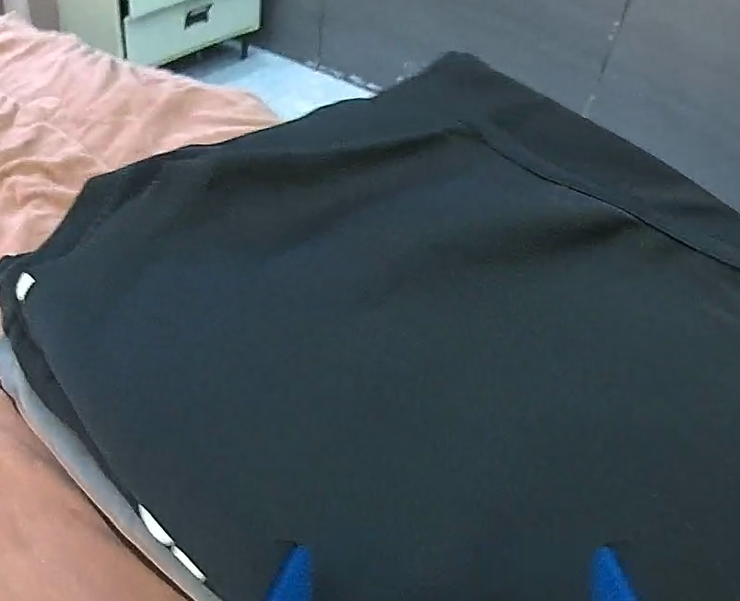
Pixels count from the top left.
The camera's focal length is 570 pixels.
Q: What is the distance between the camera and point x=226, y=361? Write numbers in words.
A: fifteen centimetres
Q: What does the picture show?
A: A large piece of black fabric lies over a pinkish-orange cloth, with a pale green cabinet behind it and two blue gripper tips at the bottom edge.
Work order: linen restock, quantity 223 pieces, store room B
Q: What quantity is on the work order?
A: The work order lists 223 pieces.
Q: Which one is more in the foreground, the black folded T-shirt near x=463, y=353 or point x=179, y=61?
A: the black folded T-shirt near x=463, y=353
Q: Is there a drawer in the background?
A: Yes, there is.
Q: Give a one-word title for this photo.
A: Fabric
